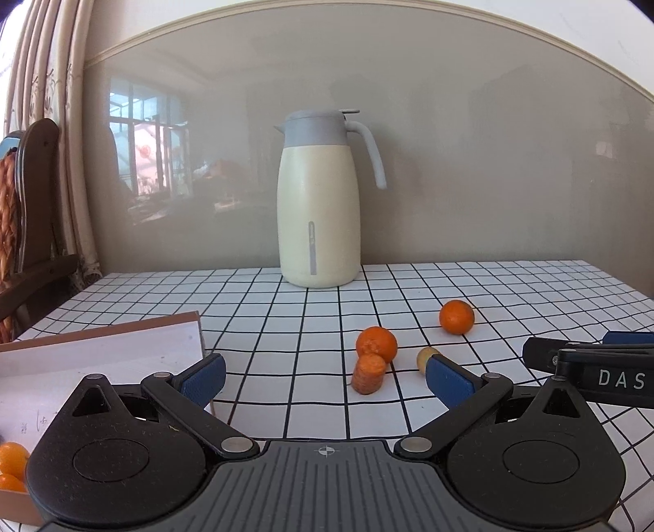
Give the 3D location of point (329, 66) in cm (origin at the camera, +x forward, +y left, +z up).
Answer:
(46.6, -0.5, 40.3)

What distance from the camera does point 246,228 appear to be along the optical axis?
57.5 cm

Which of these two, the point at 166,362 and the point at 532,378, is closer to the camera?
the point at 532,378

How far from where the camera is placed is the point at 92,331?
25.5cm

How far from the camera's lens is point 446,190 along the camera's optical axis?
541 millimetres

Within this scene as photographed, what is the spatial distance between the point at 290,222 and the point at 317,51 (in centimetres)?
35.0

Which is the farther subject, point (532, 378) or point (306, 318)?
point (306, 318)

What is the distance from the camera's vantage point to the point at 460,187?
53.8cm

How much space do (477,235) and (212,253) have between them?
1.778 feet

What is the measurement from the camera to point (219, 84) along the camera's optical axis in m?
0.477

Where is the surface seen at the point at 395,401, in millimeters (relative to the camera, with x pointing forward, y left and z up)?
(238, -56, -98)

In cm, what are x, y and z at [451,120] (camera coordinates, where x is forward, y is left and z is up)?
(49.4, -23.9, 31.3)

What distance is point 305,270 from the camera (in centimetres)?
45.2

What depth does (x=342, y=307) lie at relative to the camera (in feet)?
1.333

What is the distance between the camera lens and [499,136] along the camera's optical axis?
0.497 metres

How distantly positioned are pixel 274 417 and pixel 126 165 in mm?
618

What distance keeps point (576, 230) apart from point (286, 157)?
2.248ft

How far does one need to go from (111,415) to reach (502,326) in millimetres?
387

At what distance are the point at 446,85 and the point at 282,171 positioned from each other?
369 millimetres

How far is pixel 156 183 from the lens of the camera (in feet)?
1.787

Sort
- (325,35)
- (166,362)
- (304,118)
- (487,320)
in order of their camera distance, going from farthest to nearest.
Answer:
(325,35)
(304,118)
(487,320)
(166,362)

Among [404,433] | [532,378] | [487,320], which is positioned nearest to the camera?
[404,433]

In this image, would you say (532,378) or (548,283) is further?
(548,283)
